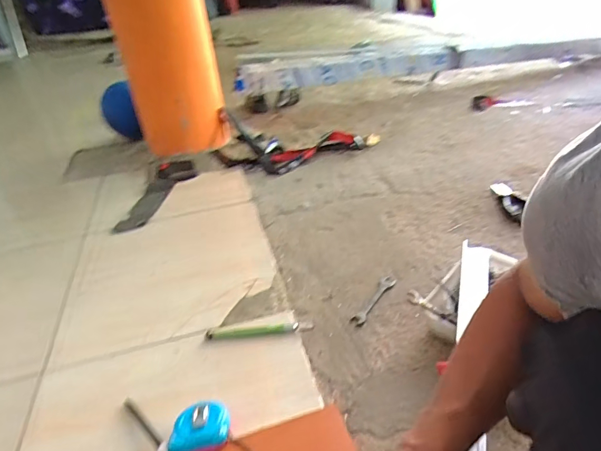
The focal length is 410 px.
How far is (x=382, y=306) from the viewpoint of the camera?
73.1 cm

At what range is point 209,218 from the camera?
0.985m

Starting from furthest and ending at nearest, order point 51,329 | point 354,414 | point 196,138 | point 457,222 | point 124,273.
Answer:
point 196,138, point 457,222, point 124,273, point 51,329, point 354,414

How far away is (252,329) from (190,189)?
0.551 m

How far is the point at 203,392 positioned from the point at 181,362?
0.072 meters

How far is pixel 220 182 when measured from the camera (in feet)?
3.768

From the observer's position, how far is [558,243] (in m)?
0.209

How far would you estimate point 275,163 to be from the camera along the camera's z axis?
1.275 meters

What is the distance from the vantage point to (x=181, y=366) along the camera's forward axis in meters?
0.630

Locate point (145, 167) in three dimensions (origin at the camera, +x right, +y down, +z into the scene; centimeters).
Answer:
(-47.3, -17.7, 126.7)

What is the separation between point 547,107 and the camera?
1.510 meters

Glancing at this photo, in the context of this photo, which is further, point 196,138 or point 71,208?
point 196,138

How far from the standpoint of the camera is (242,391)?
1.933ft

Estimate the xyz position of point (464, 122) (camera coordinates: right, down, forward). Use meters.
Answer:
(0.572, -0.359, 1.442)

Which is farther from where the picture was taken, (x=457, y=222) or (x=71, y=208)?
(x=71, y=208)

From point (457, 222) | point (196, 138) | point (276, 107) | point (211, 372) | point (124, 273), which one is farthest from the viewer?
point (276, 107)

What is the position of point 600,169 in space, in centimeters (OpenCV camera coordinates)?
(13.6, -2.5, 18.7)

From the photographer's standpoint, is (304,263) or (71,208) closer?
(304,263)

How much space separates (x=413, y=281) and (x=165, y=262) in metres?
0.497

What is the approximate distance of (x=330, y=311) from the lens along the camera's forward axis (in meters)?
0.729

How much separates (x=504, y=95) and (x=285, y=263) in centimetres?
138.1

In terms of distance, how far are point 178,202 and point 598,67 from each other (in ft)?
6.260

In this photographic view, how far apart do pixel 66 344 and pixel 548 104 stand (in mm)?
1683
